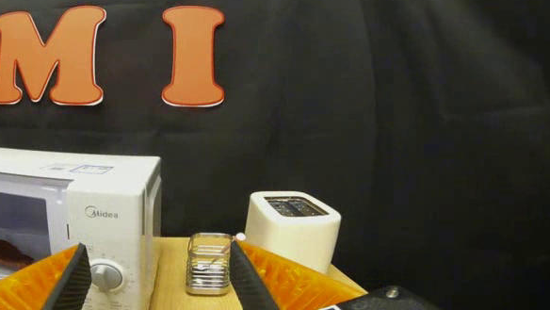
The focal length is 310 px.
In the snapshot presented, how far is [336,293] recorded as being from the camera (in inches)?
4.46

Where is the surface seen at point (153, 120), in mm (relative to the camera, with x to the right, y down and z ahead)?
(-283, -91, 650)

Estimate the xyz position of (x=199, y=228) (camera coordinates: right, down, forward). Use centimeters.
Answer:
(-17.7, 21.2, 71.9)

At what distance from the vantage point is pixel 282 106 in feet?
2.449

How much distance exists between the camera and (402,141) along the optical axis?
2.458ft

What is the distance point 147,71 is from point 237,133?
0.277 m

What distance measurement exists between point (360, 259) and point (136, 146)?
71.4 centimetres

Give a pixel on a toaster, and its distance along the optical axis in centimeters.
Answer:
[294, 224], 39.5 centimeters

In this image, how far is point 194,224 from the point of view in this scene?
714 millimetres

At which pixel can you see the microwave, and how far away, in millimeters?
(77, 220), 223 millimeters

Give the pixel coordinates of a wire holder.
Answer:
[208,262]

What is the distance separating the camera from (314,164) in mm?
786

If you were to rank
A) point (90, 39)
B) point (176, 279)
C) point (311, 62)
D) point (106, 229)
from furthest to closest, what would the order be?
point (311, 62) → point (90, 39) → point (176, 279) → point (106, 229)

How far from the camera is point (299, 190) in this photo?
782mm

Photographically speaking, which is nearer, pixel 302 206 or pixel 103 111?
pixel 302 206

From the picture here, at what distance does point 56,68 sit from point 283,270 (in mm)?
736

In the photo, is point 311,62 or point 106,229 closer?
point 106,229

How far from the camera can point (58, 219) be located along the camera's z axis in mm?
224

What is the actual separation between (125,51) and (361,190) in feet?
2.480

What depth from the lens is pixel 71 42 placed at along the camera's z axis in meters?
0.554

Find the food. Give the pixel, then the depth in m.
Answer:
(7, 252), 0.322 m
